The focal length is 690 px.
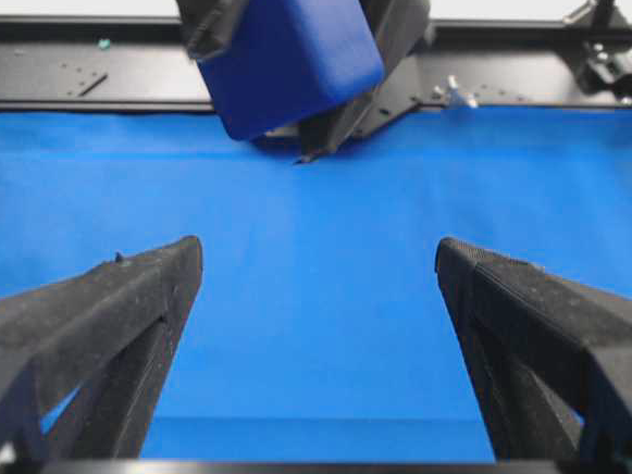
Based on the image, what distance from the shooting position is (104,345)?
0.361ft

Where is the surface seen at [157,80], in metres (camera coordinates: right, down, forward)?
(-0.166, -0.163, 0.718)

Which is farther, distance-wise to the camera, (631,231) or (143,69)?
(143,69)

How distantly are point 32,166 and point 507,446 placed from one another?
57.3 cm

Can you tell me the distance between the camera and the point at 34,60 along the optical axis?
743 millimetres

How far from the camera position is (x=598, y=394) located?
3.51 inches

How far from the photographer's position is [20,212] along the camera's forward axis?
1.872ft

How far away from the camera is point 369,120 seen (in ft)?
2.06

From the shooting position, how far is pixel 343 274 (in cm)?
52.7

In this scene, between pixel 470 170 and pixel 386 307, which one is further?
pixel 470 170

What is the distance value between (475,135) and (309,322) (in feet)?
0.86

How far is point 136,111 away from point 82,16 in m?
0.21

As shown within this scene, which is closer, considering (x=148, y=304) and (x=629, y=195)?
(x=148, y=304)

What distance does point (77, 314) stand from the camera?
10.6 cm

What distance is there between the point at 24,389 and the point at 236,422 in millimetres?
361

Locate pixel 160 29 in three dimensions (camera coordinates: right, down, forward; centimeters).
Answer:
(-17.6, -23.5, 77.7)

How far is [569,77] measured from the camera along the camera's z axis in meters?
0.73

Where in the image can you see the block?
[293,46]
